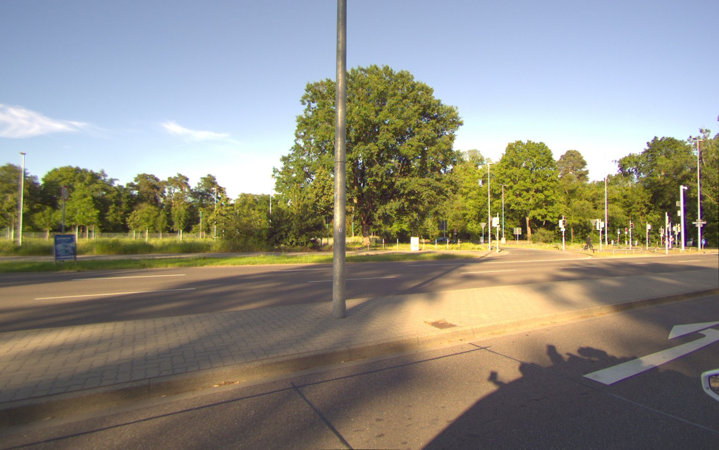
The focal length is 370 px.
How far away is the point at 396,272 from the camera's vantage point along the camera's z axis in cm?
1235

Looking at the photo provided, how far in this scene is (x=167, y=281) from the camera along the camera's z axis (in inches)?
385

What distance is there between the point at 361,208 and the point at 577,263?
27866 millimetres

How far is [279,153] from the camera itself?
147 feet

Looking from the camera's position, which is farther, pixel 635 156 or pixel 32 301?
pixel 635 156

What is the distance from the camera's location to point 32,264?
42.3 ft

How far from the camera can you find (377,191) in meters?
47.8

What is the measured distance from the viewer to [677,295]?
861 centimetres

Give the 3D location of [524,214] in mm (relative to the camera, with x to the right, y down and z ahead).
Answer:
(34991, -2677, 79362)

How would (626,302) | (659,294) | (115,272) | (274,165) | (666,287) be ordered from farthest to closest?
1. (274,165)
2. (115,272)
3. (666,287)
4. (659,294)
5. (626,302)

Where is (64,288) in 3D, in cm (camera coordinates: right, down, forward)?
(-683, 135, 848)

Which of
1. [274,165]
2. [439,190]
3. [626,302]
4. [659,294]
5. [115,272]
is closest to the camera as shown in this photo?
[626,302]

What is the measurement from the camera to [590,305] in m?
6.93

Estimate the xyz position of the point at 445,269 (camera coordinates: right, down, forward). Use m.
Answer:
(3.11, 1.48, 13.70)

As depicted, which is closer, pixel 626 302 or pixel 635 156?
pixel 626 302

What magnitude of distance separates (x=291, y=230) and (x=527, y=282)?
19.2 meters

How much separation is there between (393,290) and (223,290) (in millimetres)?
3888

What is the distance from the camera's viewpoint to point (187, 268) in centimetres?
1343

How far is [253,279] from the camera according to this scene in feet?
33.4

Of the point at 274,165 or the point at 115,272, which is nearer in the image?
the point at 115,272

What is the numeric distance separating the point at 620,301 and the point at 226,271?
423 inches

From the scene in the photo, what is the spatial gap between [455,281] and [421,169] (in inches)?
1238

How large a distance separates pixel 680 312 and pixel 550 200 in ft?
255
